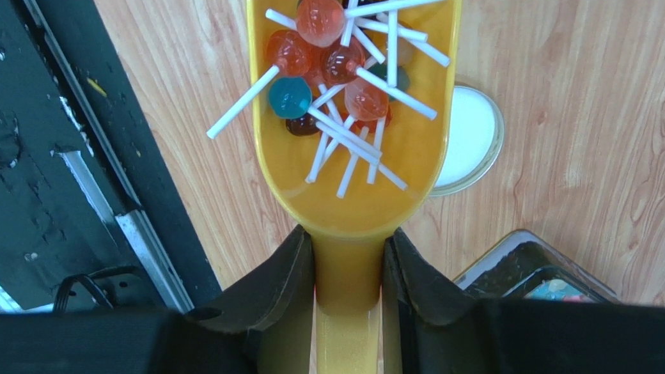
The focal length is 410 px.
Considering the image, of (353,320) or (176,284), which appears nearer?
(353,320)

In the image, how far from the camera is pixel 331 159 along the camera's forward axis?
5.35 inches

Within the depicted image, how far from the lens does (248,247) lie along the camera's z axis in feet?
1.079

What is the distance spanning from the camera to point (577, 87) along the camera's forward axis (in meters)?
0.273

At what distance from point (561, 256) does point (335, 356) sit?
0.300 meters

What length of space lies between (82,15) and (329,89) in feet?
0.643

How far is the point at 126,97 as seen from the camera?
0.270m

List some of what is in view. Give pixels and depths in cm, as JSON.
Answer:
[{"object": "yellow scoop", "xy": [355, 181], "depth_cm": 13.3}, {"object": "white lid", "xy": [468, 137], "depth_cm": 28.5}]

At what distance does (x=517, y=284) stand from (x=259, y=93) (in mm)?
277

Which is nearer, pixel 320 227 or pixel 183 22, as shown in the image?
pixel 320 227

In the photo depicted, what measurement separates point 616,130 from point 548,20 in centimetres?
10.9

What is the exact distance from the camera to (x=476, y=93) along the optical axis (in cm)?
26.6

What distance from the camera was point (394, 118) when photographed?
0.434 feet

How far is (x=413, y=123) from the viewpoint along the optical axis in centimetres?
12.8

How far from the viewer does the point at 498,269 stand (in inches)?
13.26

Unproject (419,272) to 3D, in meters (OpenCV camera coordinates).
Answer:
(0.020, 0.020, 0.096)

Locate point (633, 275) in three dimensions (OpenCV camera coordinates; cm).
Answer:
(29.5, 8.7, 39.1)

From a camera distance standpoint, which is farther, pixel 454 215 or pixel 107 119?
pixel 454 215
